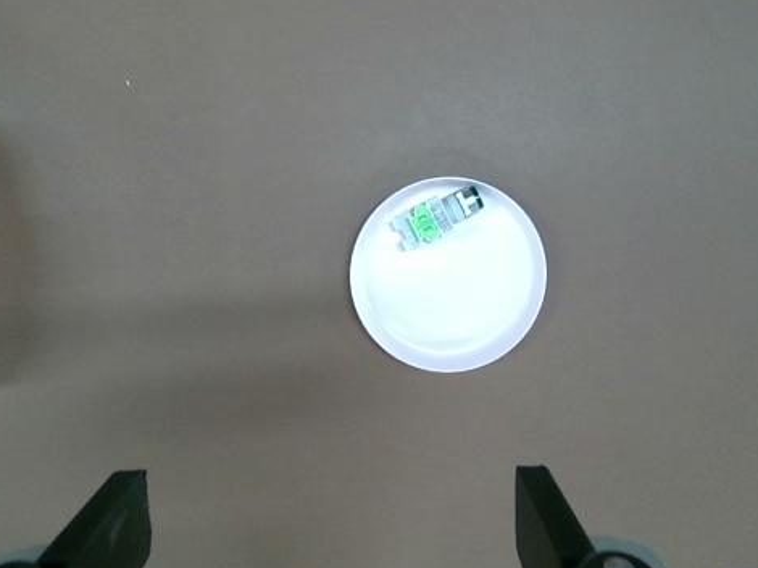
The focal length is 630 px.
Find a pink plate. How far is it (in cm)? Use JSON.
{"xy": [449, 271], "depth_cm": 60.0}
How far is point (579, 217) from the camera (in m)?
0.597
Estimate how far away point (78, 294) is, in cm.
60.4
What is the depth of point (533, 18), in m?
0.582
